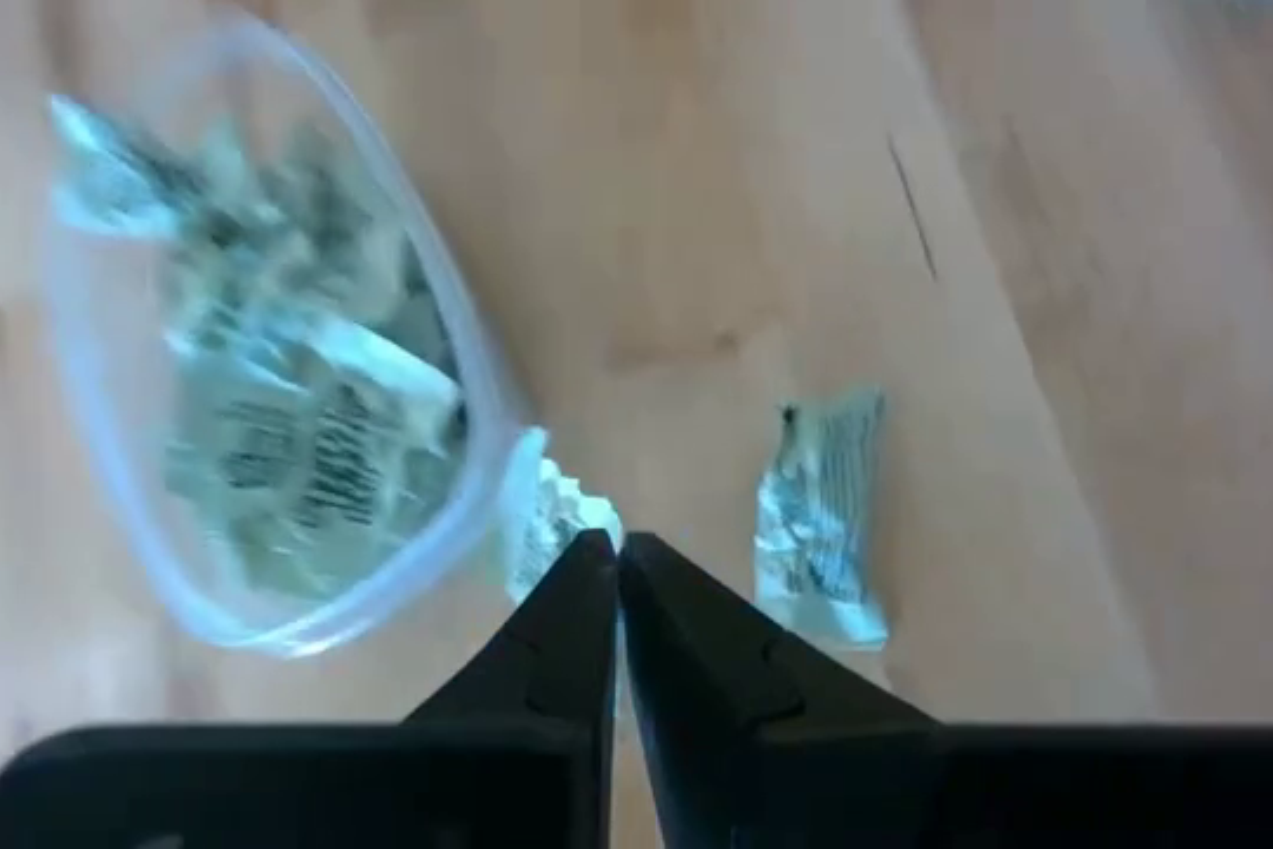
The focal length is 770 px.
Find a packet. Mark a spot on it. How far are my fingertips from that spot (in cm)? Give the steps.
Where the fingertips would meet: pixel (619, 565), depth ≈ 11.0 cm
Packet: pixel (816, 600), depth ≈ 16.3 cm
Ahead = object depth − fingertip depth = 16.3 − 11.0 = 5.3 cm
Right of the fingertips ≈ 4.7 cm
Down from the fingertips ≈ 1.7 cm
Distance = √(ahead² + right² + down²) = √(5.3² + 4.7² + 1.7²) = 7.3 cm
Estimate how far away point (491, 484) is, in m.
0.15
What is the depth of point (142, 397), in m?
0.24
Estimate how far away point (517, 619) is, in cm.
7.7
